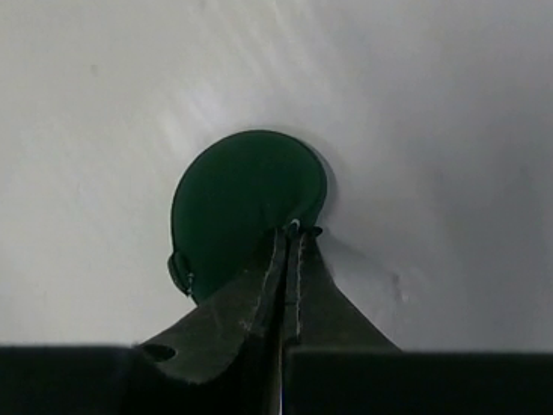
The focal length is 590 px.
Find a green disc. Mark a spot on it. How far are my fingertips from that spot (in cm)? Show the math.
Where the fingertips would meet: pixel (289, 245), depth ≈ 14.9 cm
Green disc: pixel (258, 181), depth ≈ 14.3 cm
Forward = object depth − fingertip depth = 14.3 − 14.9 = -0.6 cm
Right of the fingertips ≈ -0.7 cm
Down from the fingertips ≈ -1.6 cm
Total distance = √(forward² + right² + down²) = √((-0.6)² + (-0.7)² + (-1.6)²) = 1.8 cm
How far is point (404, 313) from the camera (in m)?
0.15
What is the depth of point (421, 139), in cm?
13.9
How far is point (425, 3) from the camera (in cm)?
13.1
